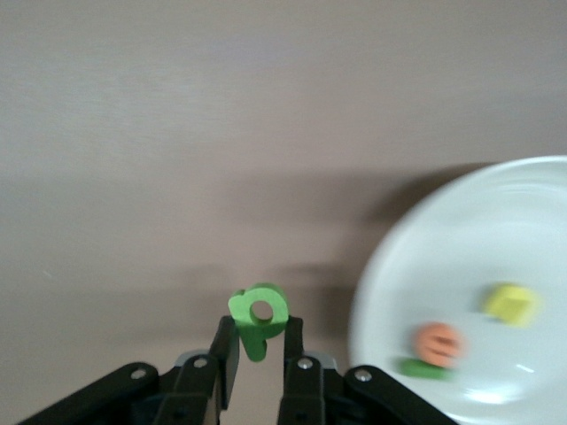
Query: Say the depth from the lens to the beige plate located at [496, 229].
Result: Its depth is about 0.201 meters.
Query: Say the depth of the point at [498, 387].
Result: Its depth is about 0.221 meters.
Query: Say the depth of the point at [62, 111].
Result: Its depth is about 0.195 meters.
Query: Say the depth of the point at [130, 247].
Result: Its depth is about 0.210 meters.
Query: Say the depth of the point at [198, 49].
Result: Its depth is about 0.190 meters.
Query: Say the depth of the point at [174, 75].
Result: Its depth is about 0.192 meters.
